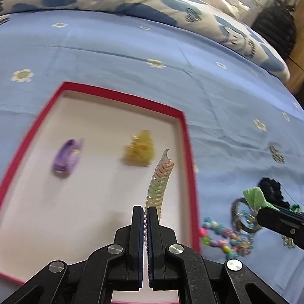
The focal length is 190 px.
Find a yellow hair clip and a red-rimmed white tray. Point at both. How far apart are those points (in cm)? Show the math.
Yellow hair clip: pixel (138, 148), depth: about 23.5 cm
Red-rimmed white tray: pixel (187, 146), depth: about 27.2 cm
Gap in the image plane: about 7.0 cm
Depth gap = 27.2 - 23.5 = 3.7 cm
Distance = sqrt(gap in the image plane^2 + depth gap^2) = sqrt(7.0^2 + 3.7^2) = 7.9 cm
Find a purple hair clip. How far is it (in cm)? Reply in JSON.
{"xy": [66, 158], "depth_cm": 20.9}
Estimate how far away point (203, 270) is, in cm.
6.5
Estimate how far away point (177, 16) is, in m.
0.644
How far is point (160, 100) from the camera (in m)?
0.353
